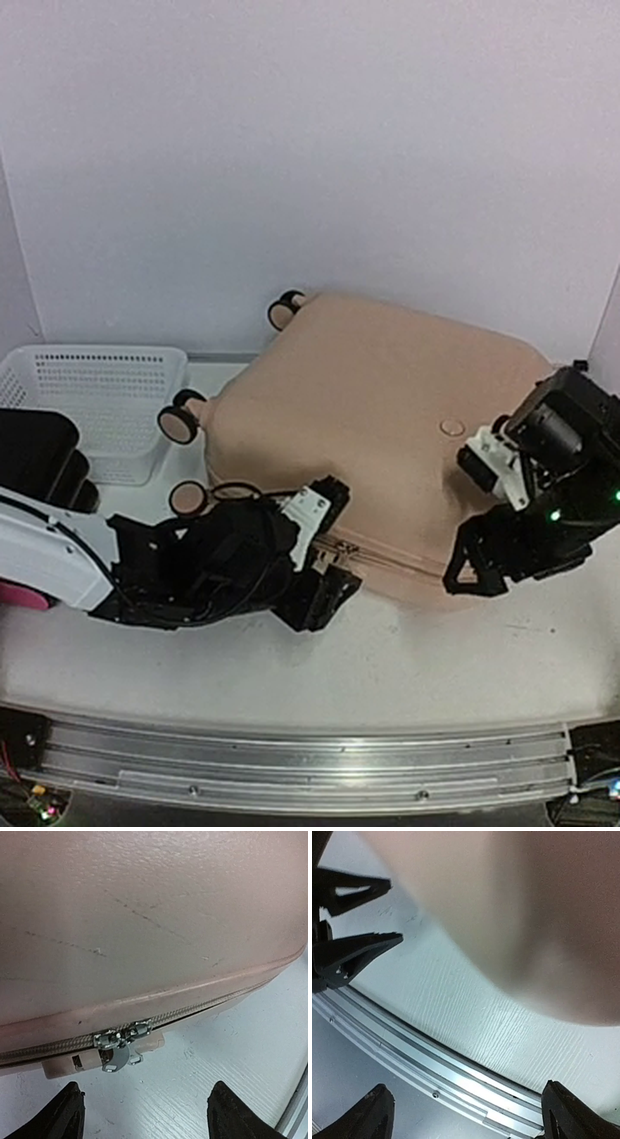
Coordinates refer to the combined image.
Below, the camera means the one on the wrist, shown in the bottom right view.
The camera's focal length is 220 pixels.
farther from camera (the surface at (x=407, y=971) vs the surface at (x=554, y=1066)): surface at (x=407, y=971)
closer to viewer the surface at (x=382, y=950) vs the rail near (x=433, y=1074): surface at (x=382, y=950)
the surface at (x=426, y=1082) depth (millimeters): 319
